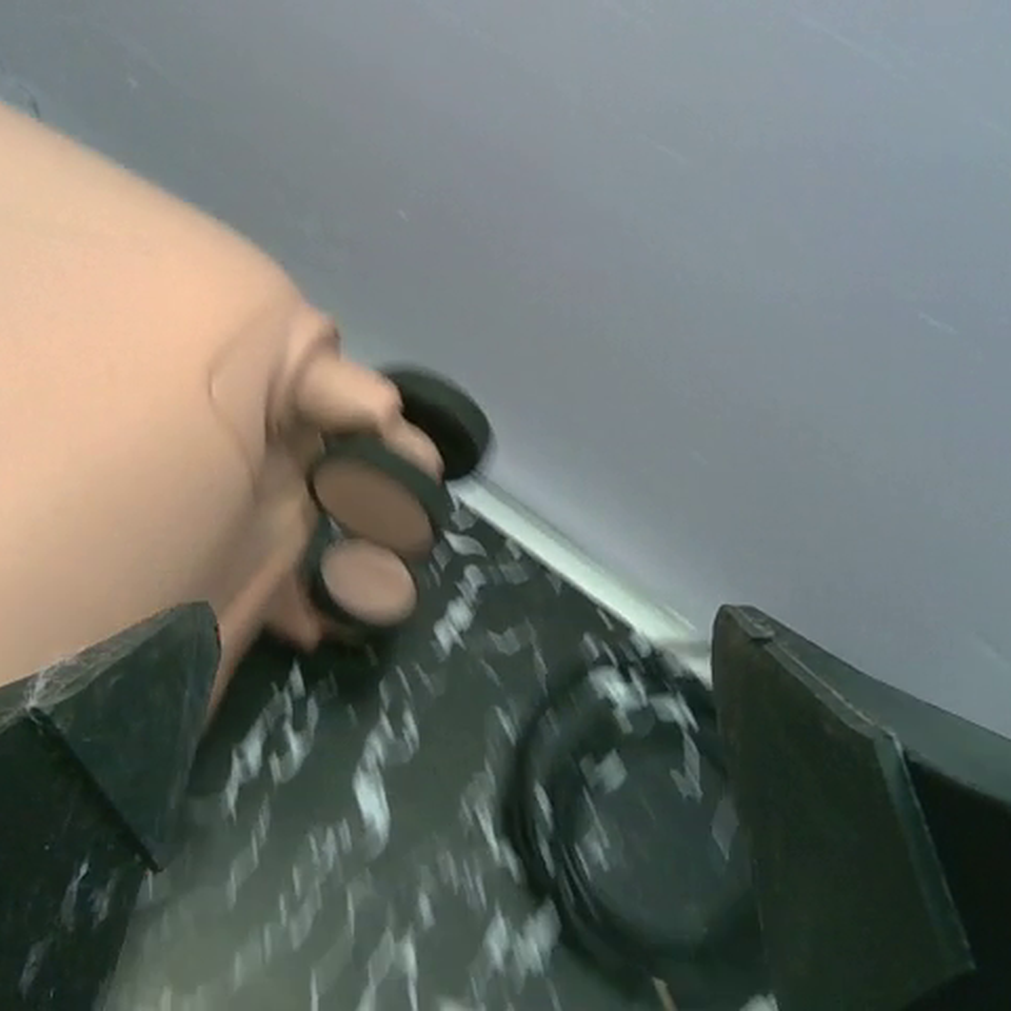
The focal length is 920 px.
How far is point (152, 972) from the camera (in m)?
0.379
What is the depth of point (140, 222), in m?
0.299
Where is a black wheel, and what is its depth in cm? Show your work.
Pixel: (445, 411)
Edge pixels: (414, 370), (478, 466)
Span in the image = sqrt((478 - 414)^2 + (466 - 370)^2) = 115 px
Real span ≈ 4.2 cm
Distance = focal length * real span / span in the image = 920 * 4.2 / 115 = 33.6 cm
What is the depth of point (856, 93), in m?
0.336
